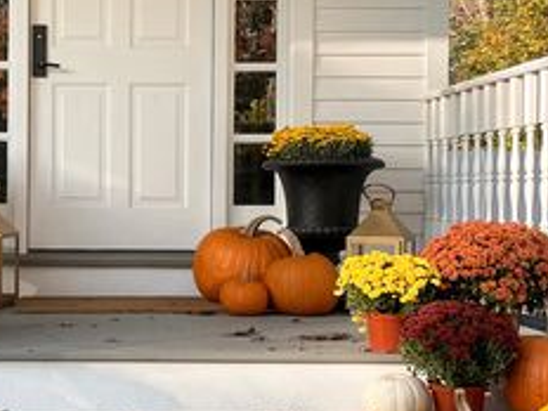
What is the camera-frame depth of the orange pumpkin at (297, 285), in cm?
396.7
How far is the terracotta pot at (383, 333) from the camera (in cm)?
330.5
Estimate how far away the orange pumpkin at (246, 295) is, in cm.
402.0
